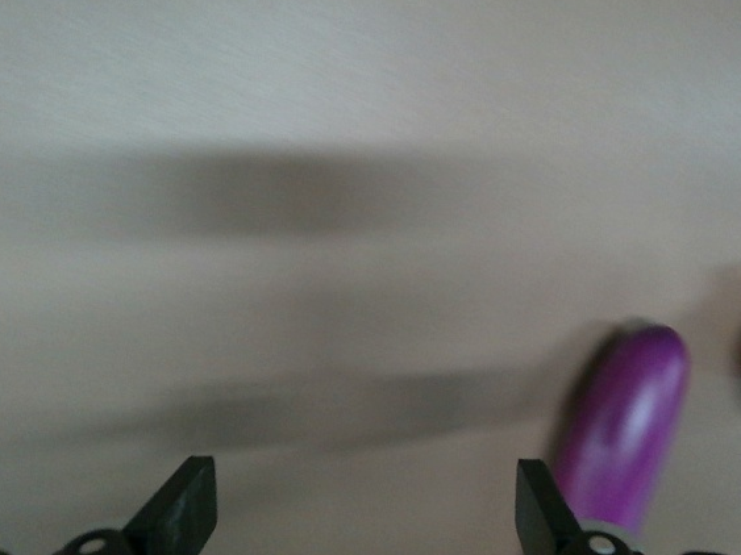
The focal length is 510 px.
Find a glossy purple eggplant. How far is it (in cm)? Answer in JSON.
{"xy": [616, 443], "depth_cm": 20.3}
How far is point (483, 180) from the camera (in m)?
0.196
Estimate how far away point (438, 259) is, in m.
0.200
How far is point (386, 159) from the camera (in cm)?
18.5
